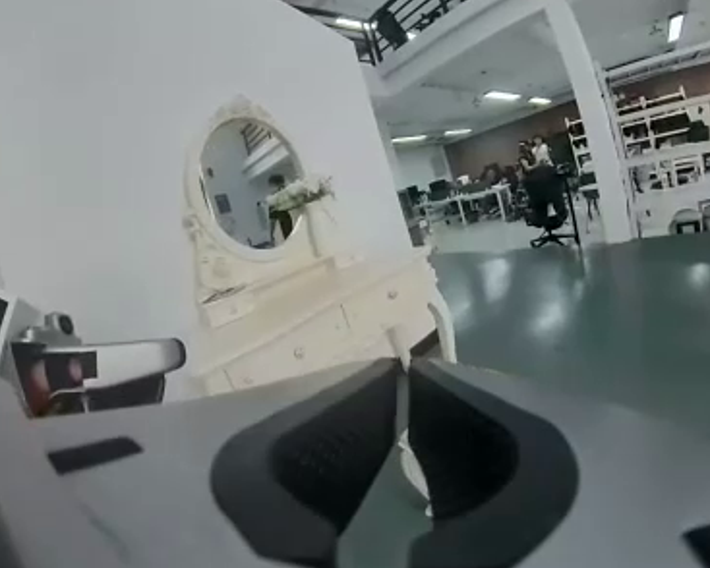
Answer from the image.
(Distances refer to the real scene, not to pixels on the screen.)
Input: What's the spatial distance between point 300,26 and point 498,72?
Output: 12.4ft.
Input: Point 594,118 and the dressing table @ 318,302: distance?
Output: 9.0ft.
